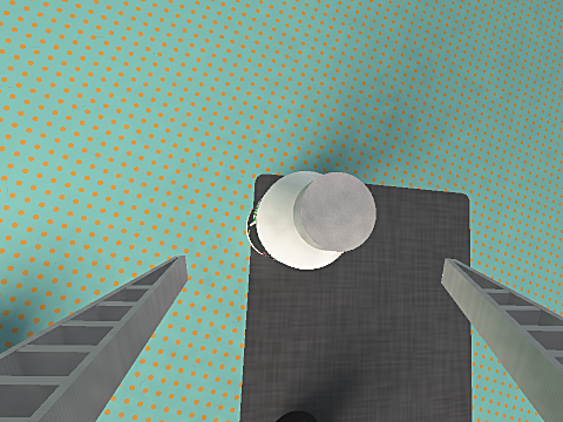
Please tell me the depth of the bottle at x=317, y=217 as seen from the camera. Answer: 11.2 cm or so.
Estimate how far from the lens the surface at x=406, y=406 is. Answer: Roughly 26.5 cm.
Estimate how far from the lens the surface at x=520, y=172 is. Answer: It's 31.1 cm away.
depth of the surface at x=432, y=394 Answer: About 27.0 cm from the camera.
